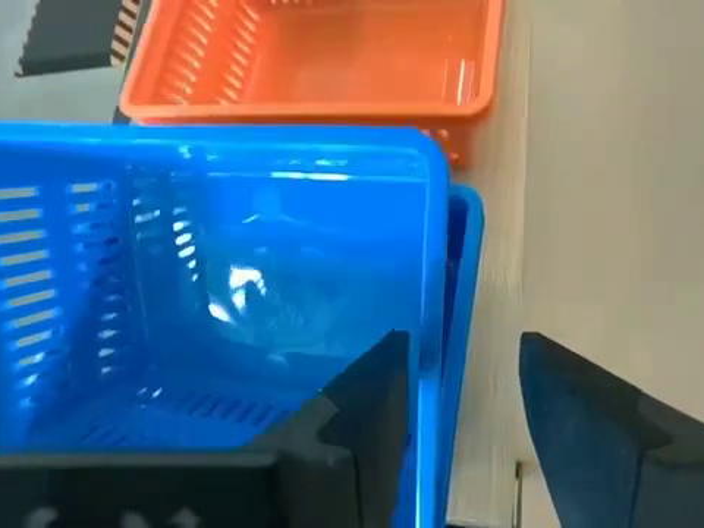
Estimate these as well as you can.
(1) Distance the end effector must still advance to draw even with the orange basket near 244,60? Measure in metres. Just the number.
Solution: 0.192
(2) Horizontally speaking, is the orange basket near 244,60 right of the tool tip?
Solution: no
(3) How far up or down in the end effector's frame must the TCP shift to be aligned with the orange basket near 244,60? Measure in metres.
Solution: 0.074 up
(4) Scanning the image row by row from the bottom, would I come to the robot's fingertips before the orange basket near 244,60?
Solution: yes
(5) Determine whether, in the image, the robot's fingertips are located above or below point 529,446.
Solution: above
